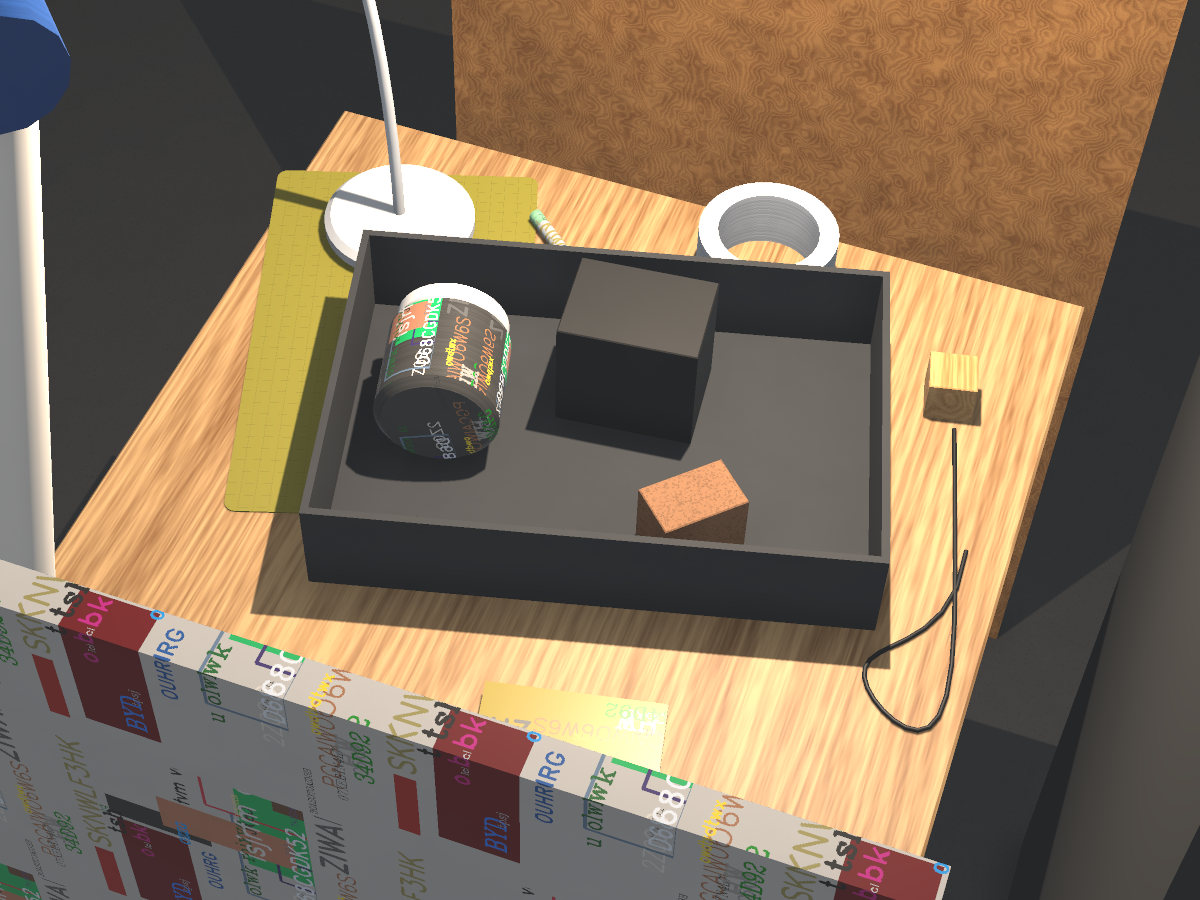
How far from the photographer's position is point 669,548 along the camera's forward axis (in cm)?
135.4

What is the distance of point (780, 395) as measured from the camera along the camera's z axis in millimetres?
1529

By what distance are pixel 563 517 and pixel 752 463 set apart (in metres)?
0.14

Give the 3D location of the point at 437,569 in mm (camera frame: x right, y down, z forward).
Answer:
(-107, 79, 1394)

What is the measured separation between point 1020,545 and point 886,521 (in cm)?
89.0

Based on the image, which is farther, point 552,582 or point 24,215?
point 552,582

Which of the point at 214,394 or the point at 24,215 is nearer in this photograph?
the point at 24,215

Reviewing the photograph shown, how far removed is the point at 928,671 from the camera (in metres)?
1.39

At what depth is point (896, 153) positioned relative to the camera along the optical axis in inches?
74.06

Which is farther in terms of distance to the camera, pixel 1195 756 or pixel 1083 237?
pixel 1083 237

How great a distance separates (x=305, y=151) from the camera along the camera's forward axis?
9.268 feet

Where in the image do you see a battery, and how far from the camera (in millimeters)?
[546, 228], 1621 millimeters

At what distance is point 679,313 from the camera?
1452mm

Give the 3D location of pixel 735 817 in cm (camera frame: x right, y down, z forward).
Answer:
(5.0, 13.5, 77.5)

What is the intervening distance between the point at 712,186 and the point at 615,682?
0.74 m

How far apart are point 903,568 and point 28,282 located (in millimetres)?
659

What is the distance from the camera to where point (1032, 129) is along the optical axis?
71.23 inches

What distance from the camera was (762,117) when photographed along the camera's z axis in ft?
6.25
